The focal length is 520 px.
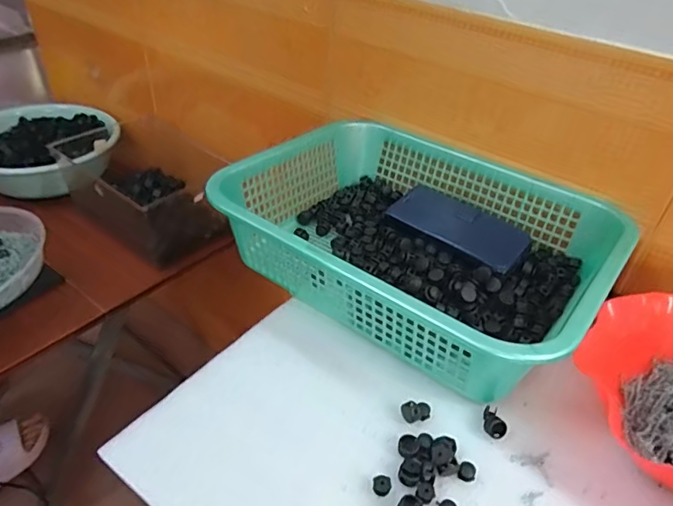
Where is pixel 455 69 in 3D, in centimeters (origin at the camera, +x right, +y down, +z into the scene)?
(14.2, -21.8, 61.4)

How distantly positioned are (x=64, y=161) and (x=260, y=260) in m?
0.64

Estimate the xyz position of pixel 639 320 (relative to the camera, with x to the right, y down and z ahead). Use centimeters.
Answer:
(28.9, 6.5, 49.3)

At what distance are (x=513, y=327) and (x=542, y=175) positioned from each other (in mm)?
198

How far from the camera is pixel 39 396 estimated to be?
4.058 feet

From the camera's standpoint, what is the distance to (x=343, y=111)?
0.76 metres

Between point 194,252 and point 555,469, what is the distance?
690 millimetres

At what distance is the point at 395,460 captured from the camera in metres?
0.41

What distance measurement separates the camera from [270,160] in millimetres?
606

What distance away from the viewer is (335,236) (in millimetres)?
626

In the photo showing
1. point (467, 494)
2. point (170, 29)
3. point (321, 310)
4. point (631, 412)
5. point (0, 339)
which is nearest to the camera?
point (467, 494)

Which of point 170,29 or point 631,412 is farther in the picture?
point 170,29

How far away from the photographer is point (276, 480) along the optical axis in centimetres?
39.6

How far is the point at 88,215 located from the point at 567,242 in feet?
2.71

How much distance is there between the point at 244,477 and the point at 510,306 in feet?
0.98

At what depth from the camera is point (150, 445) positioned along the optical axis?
15.92 inches

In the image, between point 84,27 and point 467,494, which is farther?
point 84,27

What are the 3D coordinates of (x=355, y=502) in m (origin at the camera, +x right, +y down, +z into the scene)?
(0.014, 0.186, 0.384)

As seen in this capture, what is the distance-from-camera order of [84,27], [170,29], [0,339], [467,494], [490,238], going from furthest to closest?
[84,27], [170,29], [0,339], [490,238], [467,494]

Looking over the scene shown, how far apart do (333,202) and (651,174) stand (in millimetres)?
364

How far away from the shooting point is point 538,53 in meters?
0.56

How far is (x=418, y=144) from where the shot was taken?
67.5 centimetres
